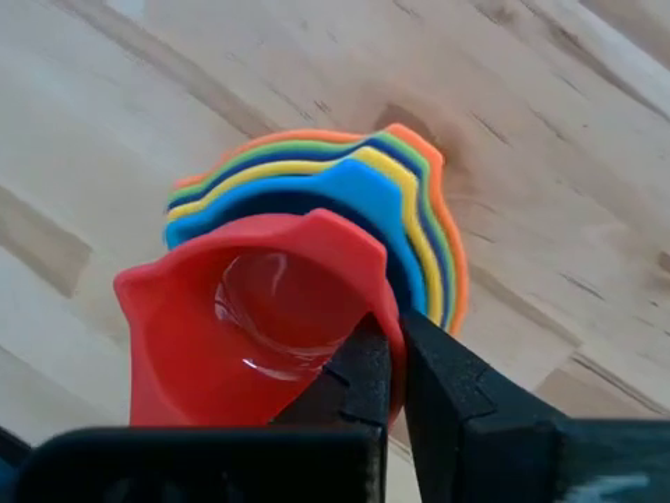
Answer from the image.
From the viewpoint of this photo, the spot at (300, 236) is 3.7 in away.
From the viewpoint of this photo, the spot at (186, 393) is 4.4 in away.
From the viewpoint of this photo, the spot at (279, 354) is 5.0 in away.
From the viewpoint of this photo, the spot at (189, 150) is 7.1 in away.
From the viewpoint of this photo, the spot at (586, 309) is 6.7 in away.
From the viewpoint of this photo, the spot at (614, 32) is 5.5 in away.
